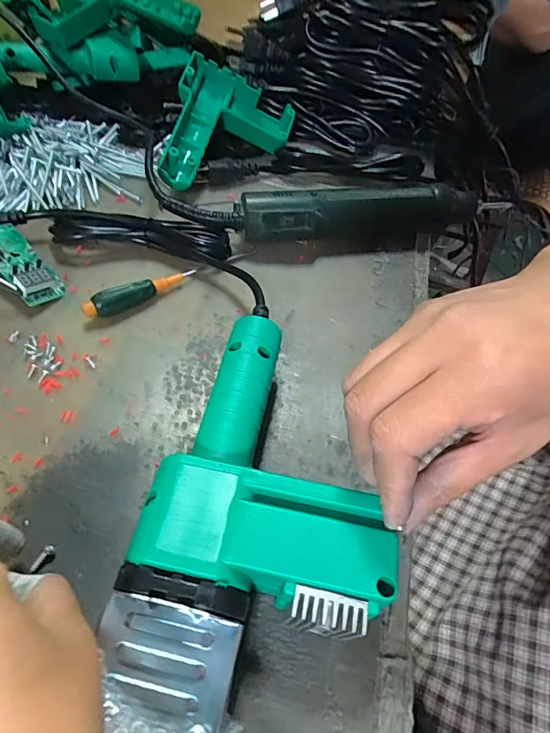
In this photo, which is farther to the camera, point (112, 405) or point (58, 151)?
point (58, 151)

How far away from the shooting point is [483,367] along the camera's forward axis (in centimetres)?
14.7

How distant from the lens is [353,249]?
386 mm

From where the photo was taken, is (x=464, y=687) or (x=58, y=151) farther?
(x=58, y=151)

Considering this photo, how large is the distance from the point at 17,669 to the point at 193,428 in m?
0.156

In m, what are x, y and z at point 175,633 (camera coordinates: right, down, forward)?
(-0.041, 0.110, 0.179)

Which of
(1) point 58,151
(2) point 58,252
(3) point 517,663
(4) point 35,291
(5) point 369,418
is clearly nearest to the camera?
(5) point 369,418

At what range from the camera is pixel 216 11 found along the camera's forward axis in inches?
21.93

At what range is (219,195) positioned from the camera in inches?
17.10

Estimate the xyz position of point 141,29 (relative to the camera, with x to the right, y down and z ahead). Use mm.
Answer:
(-172, -433, 559)

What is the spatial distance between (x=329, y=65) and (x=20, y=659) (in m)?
0.567

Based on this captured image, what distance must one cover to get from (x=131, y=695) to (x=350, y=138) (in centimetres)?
53.4

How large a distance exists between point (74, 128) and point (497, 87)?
2.502 ft

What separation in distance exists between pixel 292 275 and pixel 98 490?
0.725 ft

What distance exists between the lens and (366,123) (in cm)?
50.1

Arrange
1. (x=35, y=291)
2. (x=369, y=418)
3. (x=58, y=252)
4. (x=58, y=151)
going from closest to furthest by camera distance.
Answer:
(x=369, y=418) < (x=35, y=291) < (x=58, y=252) < (x=58, y=151)

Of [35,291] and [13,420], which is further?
[35,291]

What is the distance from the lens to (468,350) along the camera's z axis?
15.2 centimetres

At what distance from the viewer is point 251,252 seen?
0.377m

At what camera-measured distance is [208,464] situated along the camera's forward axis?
0.201 metres

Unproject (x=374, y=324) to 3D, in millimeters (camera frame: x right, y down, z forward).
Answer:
(76, -32, 334)

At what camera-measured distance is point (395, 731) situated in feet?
0.615

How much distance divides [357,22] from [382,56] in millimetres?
47
